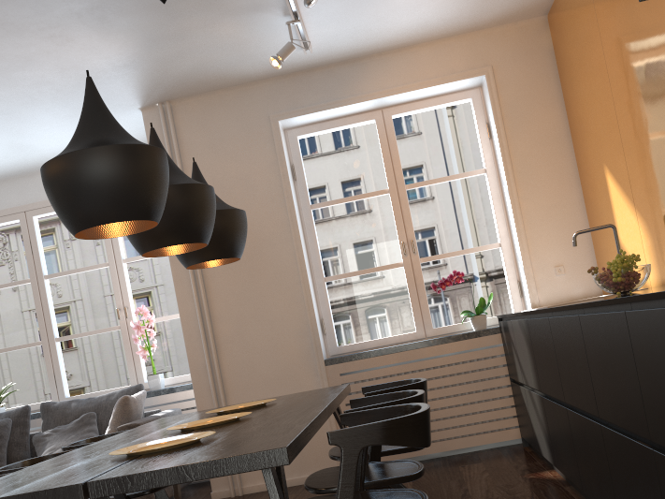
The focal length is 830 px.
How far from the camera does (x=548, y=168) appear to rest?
221 inches

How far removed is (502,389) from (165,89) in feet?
9.91

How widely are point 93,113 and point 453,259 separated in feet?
176

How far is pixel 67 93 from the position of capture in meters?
5.32

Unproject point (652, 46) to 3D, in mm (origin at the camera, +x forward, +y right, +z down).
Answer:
(3858, 1436, -906)

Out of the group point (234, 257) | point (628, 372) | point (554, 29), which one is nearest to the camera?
point (628, 372)

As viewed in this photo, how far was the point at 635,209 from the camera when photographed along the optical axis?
178 inches

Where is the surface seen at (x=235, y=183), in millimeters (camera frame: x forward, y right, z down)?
(5795, -678, -452)

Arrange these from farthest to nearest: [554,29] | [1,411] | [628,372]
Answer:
[1,411] > [554,29] > [628,372]

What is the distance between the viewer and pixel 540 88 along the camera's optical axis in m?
5.68

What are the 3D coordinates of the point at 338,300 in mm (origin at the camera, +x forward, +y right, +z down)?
(56950, 380, 3557)

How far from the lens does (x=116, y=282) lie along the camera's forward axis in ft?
22.2

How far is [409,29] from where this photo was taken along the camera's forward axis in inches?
214

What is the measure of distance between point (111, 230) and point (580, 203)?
364cm

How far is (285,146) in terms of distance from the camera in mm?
5955

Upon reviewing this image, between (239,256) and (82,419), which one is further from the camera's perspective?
(82,419)

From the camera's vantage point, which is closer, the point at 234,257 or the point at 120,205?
the point at 120,205

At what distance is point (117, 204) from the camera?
8.42ft

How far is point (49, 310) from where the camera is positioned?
6.80 m

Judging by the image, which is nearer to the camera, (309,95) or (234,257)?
(234,257)

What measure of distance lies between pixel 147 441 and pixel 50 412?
335 cm

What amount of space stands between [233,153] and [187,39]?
1094 mm

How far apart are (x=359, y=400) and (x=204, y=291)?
255 cm
